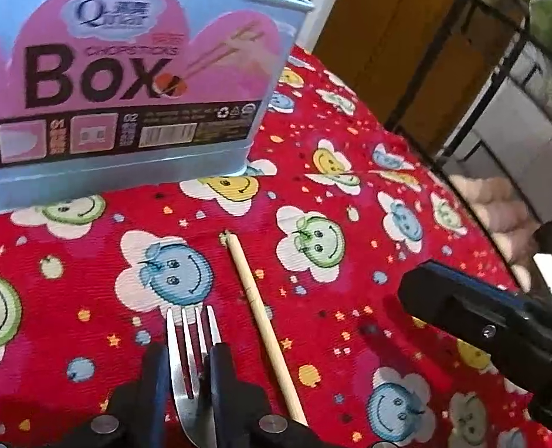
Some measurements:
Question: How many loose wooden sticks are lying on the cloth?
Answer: Just one

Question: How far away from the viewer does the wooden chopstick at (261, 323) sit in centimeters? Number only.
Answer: 13.3

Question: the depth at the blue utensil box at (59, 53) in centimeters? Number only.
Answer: 9.3

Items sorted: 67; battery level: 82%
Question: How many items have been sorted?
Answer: 67 items have been sorted.

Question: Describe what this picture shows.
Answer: A metal fork and a thin wooden stick lie on a red cloth patterned with smiling flowers, in front of a blue box with a pink label, with black gripper parts at the edges.

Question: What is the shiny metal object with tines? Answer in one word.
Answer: Fork

